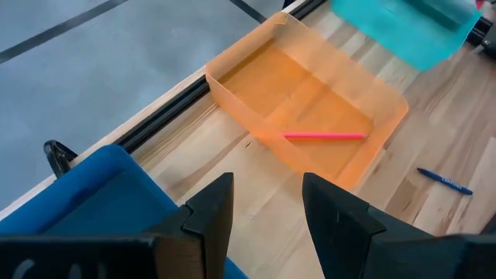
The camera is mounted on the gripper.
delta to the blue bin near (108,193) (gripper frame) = Left 19.5cm, then down 11.9cm, then forward 18.7cm.
